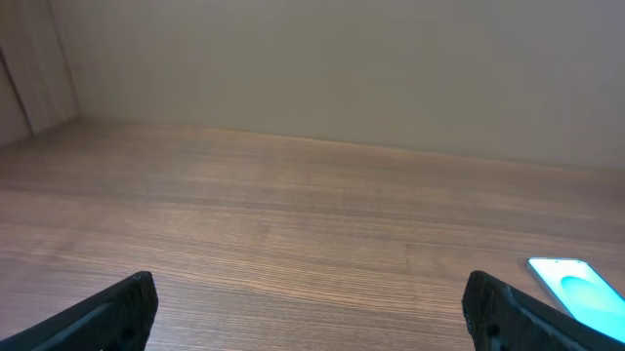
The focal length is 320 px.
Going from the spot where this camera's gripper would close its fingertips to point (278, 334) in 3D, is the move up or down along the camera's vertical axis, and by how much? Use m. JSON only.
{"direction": "down", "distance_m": 0.103}

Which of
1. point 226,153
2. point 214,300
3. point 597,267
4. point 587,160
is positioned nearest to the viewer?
point 214,300

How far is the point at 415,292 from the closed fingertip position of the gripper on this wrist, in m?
0.264

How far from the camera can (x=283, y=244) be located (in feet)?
1.218

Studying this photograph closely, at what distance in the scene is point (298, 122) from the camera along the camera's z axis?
64.1 cm

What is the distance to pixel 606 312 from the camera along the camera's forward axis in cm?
30.6

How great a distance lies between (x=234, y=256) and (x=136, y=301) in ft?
0.899

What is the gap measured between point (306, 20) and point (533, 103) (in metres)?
0.438

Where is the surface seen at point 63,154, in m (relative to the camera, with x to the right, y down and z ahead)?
(-0.421, -0.037, 0.528)

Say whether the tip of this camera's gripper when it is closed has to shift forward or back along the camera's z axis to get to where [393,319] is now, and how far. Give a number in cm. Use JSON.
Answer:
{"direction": "forward", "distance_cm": 19.7}

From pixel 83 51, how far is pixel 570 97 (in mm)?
921

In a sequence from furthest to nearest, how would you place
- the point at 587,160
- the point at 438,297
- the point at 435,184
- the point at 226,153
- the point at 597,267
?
the point at 587,160 → the point at 226,153 → the point at 435,184 → the point at 597,267 → the point at 438,297

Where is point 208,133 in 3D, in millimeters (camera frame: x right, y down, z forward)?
(-212, -88, 641)

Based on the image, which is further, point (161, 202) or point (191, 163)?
point (191, 163)

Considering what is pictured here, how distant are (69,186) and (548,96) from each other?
794 mm

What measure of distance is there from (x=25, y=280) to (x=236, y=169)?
0.289 m

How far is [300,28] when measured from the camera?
21.75 inches

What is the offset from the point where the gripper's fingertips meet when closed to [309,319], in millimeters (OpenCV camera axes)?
(-3, 96, 191)

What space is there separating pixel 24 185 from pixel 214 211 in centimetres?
27.8

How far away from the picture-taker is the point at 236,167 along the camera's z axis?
528mm

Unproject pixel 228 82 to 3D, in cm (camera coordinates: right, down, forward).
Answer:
(-16.6, -18.3, 61.6)

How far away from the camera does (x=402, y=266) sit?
352 millimetres

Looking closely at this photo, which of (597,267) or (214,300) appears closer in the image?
(214,300)

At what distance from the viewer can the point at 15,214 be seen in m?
0.385

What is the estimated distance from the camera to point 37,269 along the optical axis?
0.314 meters

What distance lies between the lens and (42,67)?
0.592 metres

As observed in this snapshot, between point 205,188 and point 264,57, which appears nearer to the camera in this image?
point 205,188
